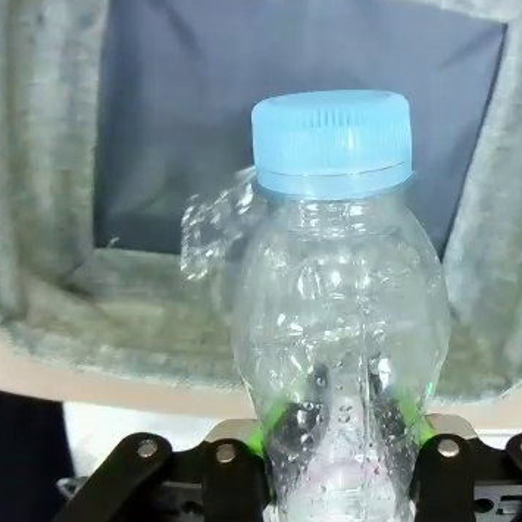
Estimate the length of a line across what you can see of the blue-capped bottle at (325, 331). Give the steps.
Actual span ≈ 4.7 cm
Endpoints: (230, 337), (449, 324)
Apparent span = √((449 − 230)² + (337 − 324)²) = 219 px
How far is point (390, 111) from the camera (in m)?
0.095
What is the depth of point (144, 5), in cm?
24.1
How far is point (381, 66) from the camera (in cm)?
26.4
